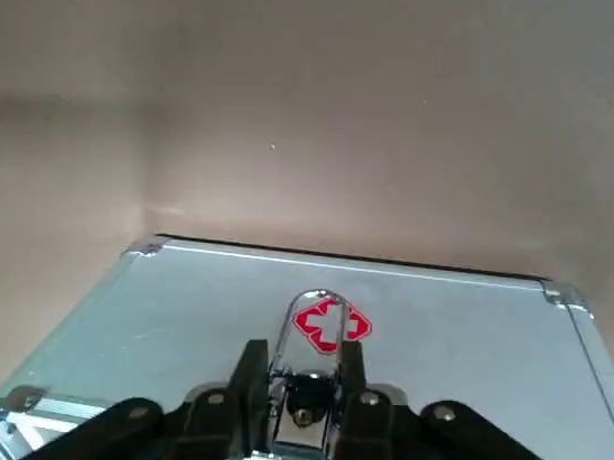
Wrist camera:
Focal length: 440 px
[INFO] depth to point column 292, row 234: 241 millimetres.
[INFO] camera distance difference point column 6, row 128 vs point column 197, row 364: 61 millimetres.
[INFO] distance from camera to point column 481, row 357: 180 millimetres.
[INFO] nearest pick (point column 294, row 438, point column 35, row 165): Point column 294, row 438.
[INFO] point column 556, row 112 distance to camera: 181 millimetres.
